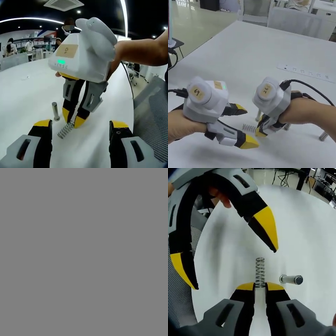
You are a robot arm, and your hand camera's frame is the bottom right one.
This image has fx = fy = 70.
Judging by the image, how wide do you think the spring at (260, 269) is? Tell me briefly.
Answer: 1.6cm wide.
Need depth of the spring at (260, 269) from the camera. Tell me briefly.
Answer: That's 12.7cm.
